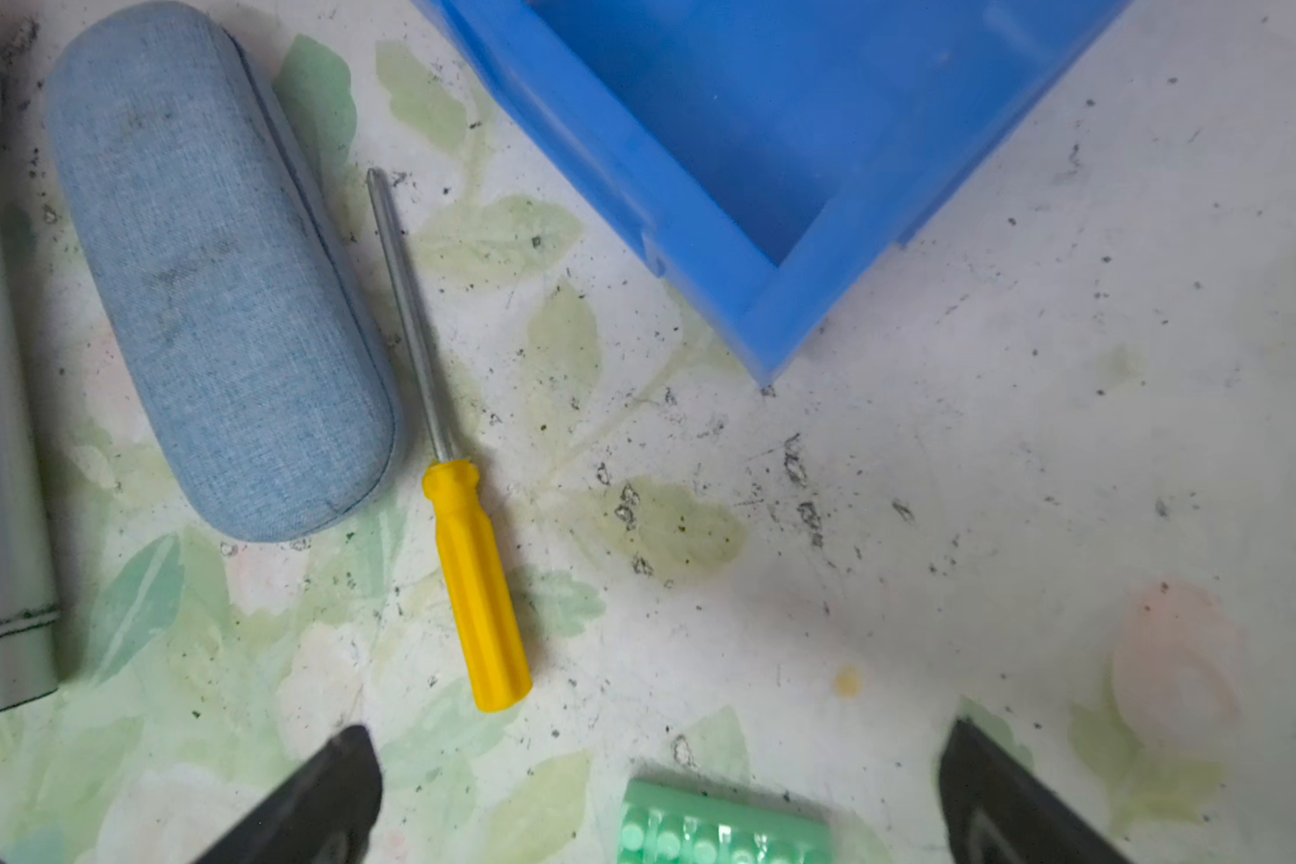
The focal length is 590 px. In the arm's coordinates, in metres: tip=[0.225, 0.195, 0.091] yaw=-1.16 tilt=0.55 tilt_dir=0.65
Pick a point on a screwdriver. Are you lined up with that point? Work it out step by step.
Screwdriver: at (471, 567)
Where the gripper would land: (691, 611)
Offset right in the image ~ -0.062 m
Offset up in the image ~ 0.013 m
Image right, in the arm's axes = (cos(yaw), sin(yaw)) = (cos(-1.16), sin(-1.16)) = (0.399, -0.917)
Image up, in the arm's axes = (-sin(yaw), cos(yaw)) = (0.917, 0.399)
Move = offset right * image right + offset up * image up = -0.062 * (0.399, -0.917) + 0.013 * (0.917, 0.399) = (-0.013, 0.062) m
New position = tip + move = (0.225, 0.195) + (-0.013, 0.062) = (0.212, 0.257) m
Distance to move = sqrt((-0.013)**2 + 0.062**2) = 0.063 m
Lined up (within 0.02 m)? 0.063 >= 0.02, so no
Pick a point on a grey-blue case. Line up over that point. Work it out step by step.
Grey-blue case: at (248, 340)
Where the gripper would land: (691, 611)
Offset right in the image ~ -0.118 m
Offset up in the image ~ 0.073 m
Image right, in the arm's axes = (cos(yaw), sin(yaw)) = (cos(-1.16), sin(-1.16)) = (0.399, -0.917)
Image up, in the arm's axes = (-sin(yaw), cos(yaw)) = (0.917, 0.399)
Move = offset right * image right + offset up * image up = -0.118 * (0.399, -0.917) + 0.073 * (0.917, 0.399) = (0.020, 0.137) m
New position = tip + move = (0.225, 0.195) + (0.020, 0.137) = (0.245, 0.332) m
Distance to move = sqrt(0.020**2 + 0.137**2) = 0.138 m
Already lined up (within 0.02 m)? 0.138 >= 0.02, so no
